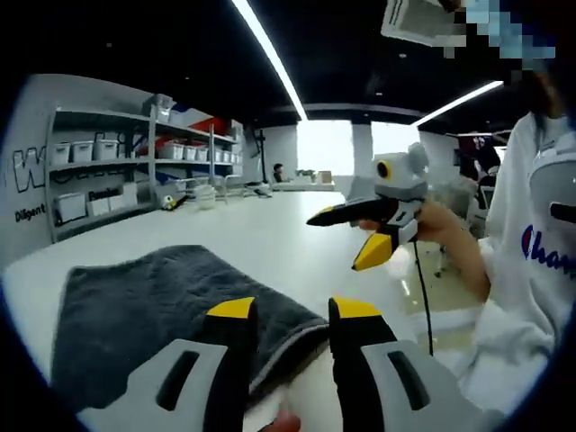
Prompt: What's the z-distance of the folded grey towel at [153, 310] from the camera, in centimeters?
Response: 18.1 cm.

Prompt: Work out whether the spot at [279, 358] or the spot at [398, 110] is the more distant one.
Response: The spot at [398, 110].

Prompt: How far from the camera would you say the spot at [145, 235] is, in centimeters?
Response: 52.3 cm.

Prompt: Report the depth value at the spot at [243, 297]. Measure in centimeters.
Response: 23.9 cm.

